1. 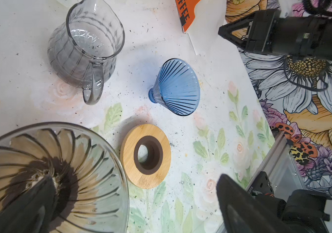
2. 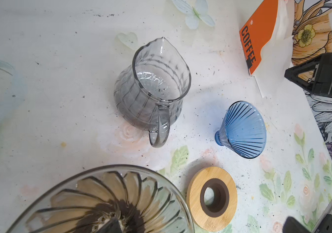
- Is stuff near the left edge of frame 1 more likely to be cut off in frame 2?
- no
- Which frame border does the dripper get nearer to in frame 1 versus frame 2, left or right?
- left
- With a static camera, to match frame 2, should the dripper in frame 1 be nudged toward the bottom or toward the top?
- toward the bottom
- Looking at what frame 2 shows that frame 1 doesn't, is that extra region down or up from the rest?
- up
